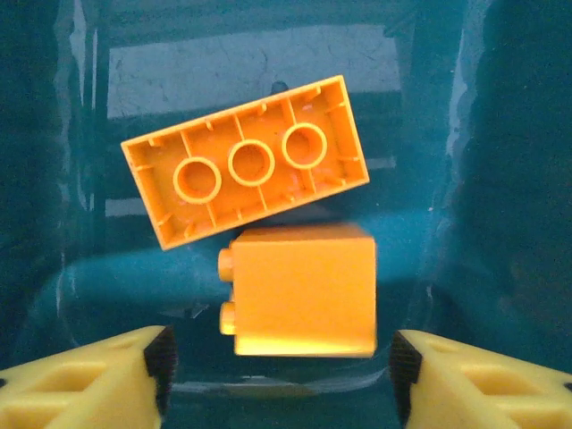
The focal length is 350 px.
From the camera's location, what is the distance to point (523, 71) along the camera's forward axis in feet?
0.36

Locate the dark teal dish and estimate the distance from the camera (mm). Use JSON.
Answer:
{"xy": [71, 179], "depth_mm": 113}

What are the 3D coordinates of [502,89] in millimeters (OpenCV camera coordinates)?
(74, -43, 116)

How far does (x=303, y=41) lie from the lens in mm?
118

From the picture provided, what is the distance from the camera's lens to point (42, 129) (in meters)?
0.10

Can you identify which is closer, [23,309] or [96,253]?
[23,309]

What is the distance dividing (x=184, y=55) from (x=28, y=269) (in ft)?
0.26

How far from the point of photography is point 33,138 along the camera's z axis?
99 millimetres

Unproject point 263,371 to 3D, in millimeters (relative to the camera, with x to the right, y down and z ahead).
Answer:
(-7, 60, 136)

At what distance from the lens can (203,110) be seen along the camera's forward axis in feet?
0.39

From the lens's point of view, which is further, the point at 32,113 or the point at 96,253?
the point at 96,253

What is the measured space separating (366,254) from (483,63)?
0.278ft

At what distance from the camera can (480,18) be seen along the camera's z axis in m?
0.12

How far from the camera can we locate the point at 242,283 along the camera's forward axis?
0.09 metres

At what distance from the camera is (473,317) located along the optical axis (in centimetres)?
12.0

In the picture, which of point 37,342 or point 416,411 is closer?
point 416,411

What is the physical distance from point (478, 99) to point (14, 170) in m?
0.15

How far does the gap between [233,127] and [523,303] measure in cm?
10.1
